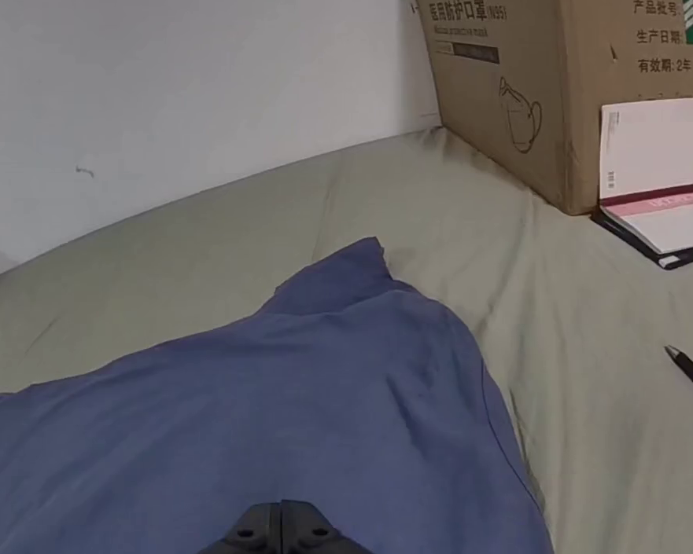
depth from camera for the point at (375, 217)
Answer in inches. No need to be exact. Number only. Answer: 28
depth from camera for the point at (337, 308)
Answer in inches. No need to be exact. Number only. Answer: 21
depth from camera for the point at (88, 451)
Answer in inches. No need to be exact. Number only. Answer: 16
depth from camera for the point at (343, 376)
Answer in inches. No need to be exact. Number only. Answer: 17
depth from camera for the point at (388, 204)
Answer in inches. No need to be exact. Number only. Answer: 29
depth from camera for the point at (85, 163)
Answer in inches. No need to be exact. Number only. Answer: 40
